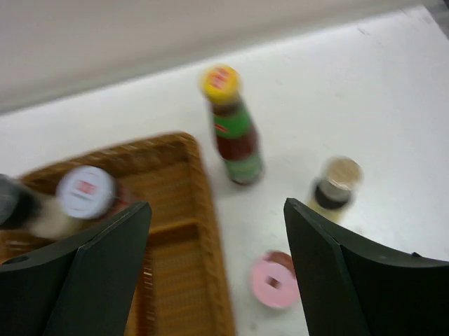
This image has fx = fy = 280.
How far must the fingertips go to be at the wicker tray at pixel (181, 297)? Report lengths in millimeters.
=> 237
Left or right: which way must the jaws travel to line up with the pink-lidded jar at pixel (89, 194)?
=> left
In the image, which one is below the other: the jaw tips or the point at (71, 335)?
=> the point at (71, 335)
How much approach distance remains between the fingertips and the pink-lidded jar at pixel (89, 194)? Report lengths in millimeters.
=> 98
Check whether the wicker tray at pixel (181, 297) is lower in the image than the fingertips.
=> yes
